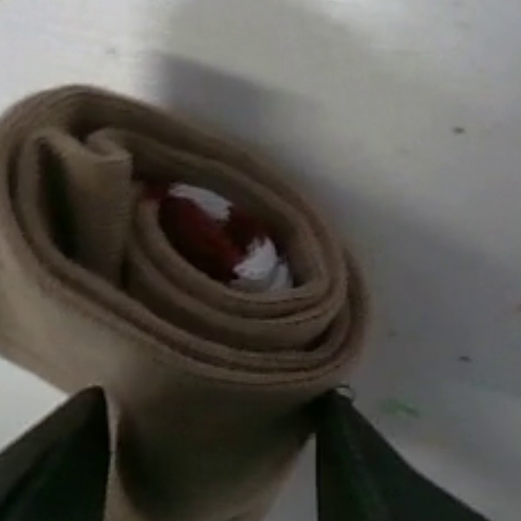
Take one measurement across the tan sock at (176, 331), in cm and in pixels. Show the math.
Real size ≈ 7.2 cm
Edge pixels: (4, 113), (287, 470)
Apparent size = √((287 − 4)² + (470 − 113)²) = 456 px
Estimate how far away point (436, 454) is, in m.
0.17
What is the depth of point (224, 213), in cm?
13.4
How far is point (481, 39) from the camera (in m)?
0.11
